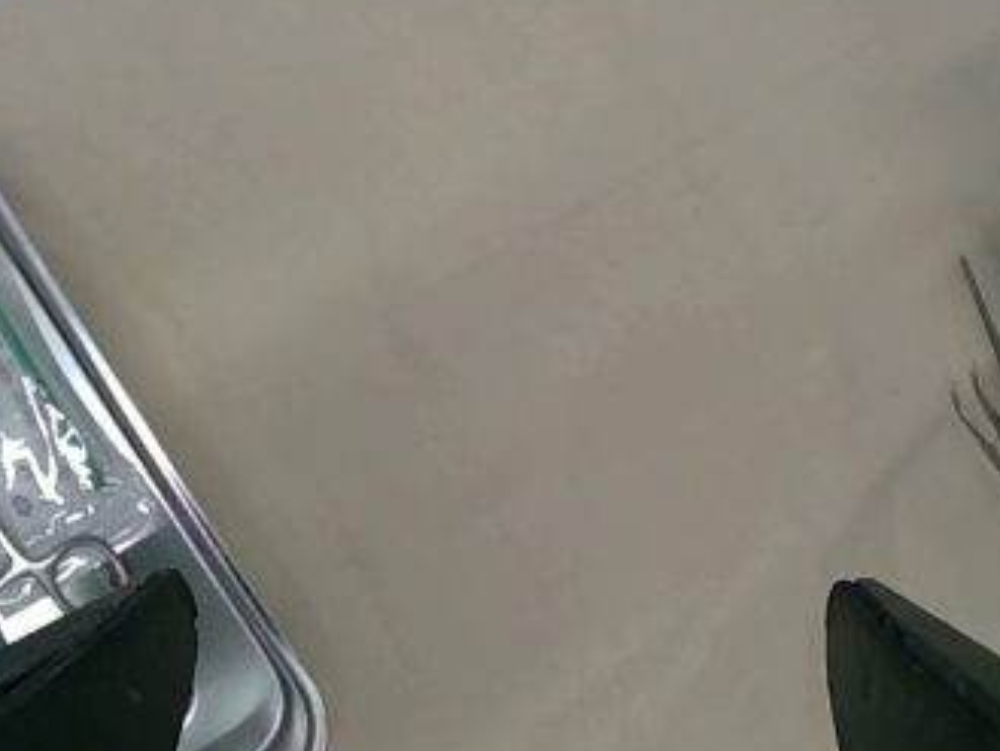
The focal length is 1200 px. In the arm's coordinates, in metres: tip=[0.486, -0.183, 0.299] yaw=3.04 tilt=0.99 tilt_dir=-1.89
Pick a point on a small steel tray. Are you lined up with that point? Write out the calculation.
Small steel tray: at (250, 740)
Spot straight below the gripper: (294, 559)
Gap right in the picture ~ -0.014 m
Gap up in the picture ~ -0.059 m
Picture right, in the arm's axes = (cos(yaw), sin(yaw)) = (cos(3.04), sin(3.04)) = (-0.995, 0.101)
Picture up, in the arm's axes = (-sin(yaw), cos(yaw)) = (-0.101, -0.995)
Move = gap right * picture right + gap up * picture up = -0.014 * (-0.995, 0.101) + (-0.059) * (-0.101, -0.995) = (0.020, 0.057) m
Target = tip + move = (0.486, -0.183) + (0.020, 0.057) = (0.506, -0.126) m
Length of the move = sqrt(0.020**2 + 0.057**2) = 0.060 m
Lined up (within 0.02 m)? 0.060 >= 0.02, so no
